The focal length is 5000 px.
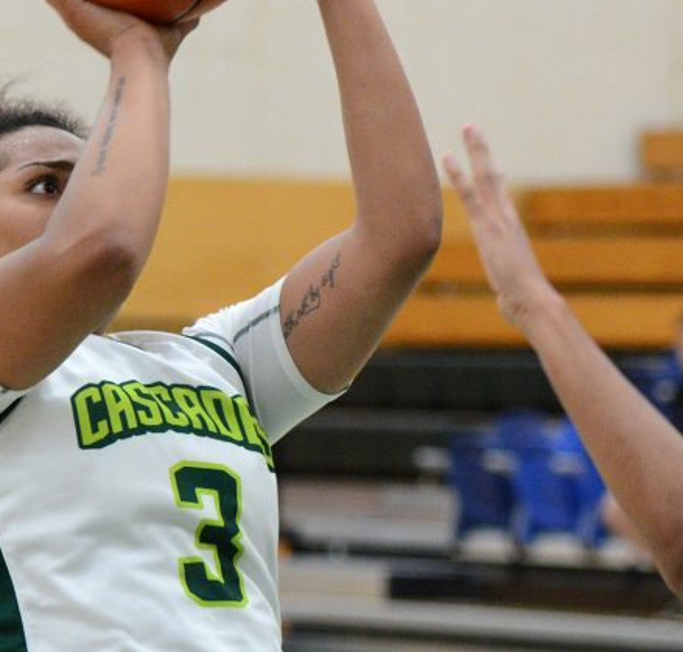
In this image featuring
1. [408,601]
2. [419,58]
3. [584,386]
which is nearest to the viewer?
[584,386]

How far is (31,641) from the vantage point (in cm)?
426

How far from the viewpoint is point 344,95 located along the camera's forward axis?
15.8 ft

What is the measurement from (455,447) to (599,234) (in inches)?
157

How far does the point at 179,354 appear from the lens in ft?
15.2

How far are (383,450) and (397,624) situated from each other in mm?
3031

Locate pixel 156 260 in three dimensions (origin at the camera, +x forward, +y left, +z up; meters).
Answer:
(23.18, 0.86, 0.30)

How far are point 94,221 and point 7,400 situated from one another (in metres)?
0.22

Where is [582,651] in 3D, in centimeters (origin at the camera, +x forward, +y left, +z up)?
(1747, -84, -114)

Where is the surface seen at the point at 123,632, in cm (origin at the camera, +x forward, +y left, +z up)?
(423, 18, -26)

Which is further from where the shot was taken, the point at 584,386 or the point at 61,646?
the point at 61,646

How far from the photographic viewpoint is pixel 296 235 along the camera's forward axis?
2335cm

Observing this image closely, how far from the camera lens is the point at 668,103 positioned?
24.6 metres

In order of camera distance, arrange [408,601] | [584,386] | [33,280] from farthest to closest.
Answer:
[408,601] > [33,280] > [584,386]

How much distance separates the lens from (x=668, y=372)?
20.1 metres

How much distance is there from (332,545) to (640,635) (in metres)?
3.90

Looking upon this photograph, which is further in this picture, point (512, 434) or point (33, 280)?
point (512, 434)

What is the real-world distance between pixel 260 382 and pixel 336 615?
46.0 ft

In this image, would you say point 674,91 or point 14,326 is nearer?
point 14,326

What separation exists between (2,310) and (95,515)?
0.23 m

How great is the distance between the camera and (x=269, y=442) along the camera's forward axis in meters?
4.75

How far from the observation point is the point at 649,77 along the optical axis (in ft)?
80.6

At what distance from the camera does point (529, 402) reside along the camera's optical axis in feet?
71.1
